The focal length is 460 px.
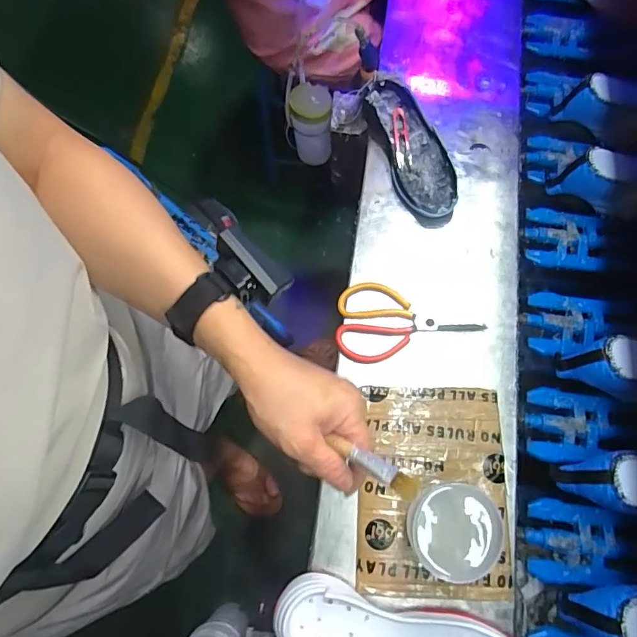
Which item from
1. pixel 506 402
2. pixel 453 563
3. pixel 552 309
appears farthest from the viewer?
pixel 552 309

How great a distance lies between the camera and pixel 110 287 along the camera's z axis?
380mm

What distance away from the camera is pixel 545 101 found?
772mm

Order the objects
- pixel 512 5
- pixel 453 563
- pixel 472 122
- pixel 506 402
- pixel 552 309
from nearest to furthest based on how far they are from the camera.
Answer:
pixel 453 563, pixel 506 402, pixel 552 309, pixel 472 122, pixel 512 5

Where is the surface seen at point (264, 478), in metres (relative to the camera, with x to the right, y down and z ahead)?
(-0.138, 0.430, 1.284)

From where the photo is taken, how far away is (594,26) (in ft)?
2.614

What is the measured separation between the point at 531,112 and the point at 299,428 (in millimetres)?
730

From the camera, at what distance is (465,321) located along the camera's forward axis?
614 millimetres

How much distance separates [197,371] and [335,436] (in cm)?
40.3

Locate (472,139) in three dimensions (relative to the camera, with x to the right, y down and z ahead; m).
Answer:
(0.256, -0.296, 0.715)

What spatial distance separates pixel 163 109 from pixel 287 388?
1.732 m

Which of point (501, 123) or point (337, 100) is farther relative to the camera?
point (337, 100)

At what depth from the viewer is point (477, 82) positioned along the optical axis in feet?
2.462

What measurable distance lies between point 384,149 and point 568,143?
324 millimetres

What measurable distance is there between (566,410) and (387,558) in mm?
310

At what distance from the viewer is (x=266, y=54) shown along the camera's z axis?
39.58 inches

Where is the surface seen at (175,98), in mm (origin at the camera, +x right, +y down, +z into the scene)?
(-528, -833, 1722)

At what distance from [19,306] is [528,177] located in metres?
0.733

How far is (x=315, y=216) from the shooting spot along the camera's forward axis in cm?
166.0

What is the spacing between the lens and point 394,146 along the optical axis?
2.255 feet

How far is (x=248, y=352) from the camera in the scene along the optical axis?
14.11 inches

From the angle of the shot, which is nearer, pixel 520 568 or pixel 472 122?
pixel 520 568
